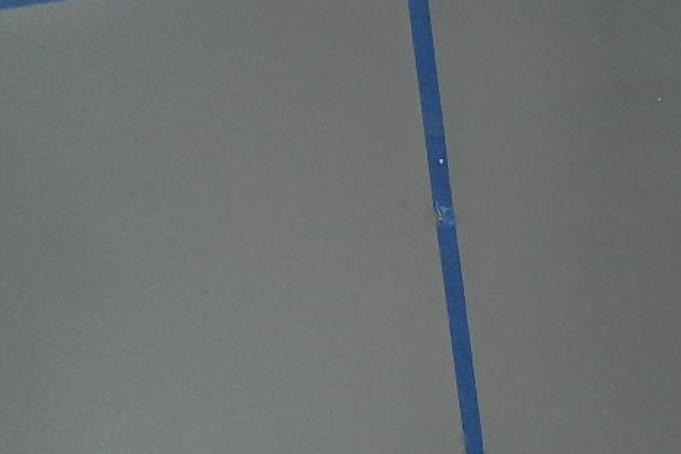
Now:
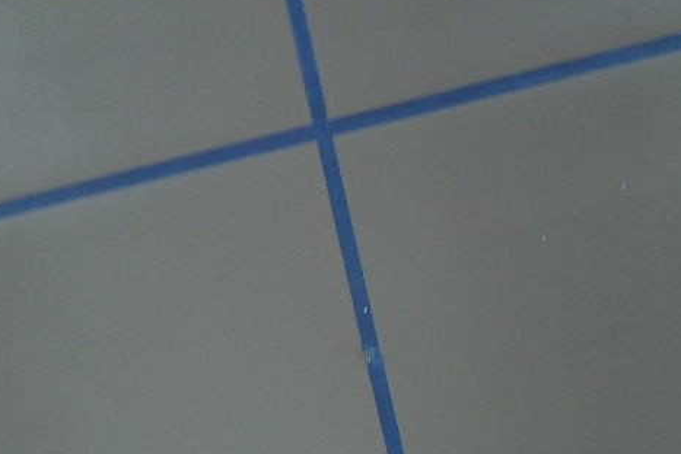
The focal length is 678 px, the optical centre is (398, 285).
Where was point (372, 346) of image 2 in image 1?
[445, 204]
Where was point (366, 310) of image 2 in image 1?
[442, 161]
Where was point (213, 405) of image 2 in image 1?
[255, 255]
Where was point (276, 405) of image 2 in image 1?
[328, 262]
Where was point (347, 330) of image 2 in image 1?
[417, 183]
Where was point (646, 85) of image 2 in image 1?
out of view
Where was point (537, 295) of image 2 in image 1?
[639, 162]
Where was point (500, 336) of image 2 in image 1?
[592, 206]
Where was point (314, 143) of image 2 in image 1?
out of view
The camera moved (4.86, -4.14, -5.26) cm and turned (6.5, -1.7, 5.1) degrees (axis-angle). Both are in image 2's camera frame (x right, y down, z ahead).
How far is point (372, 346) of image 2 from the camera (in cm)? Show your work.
Match in image 1: (445, 204)
Lens distortion: small
With the camera's turn undone = (445, 204) rotated by (-6.5, 1.7, -5.1) degrees = (461, 276)
Disparity in x = 461 - 372 = 89 px
Pixels from centre = 461 - 398 = 63 px
Depth = (focal length × move right - pixels from centre × move ahead) / disparity = (678 × 4.86 - 63 × (-5.26)) / 89 = (3295.08 - (-331.38)) / 89 = 3626.46 / 89 = 40.7 cm
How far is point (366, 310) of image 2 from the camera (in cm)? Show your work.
Match in image 1: (442, 161)
Lens distortion: small
With the camera's turn undone = (442, 161) rotated by (-6.5, 1.7, -5.1) degrees = (454, 235)
Disparity in x = 454 - 366 = 88 px
Pixels from centre = 454 - 398 = 56 px
Depth = (focal length × move right - pixels from centre × move ahead) / disparity = (678 × 4.86 - 56 × (-5.26)) / 88 = (3295.08 - (-294.56)) / 88 = 3589.64 / 88 = 40.8 cm
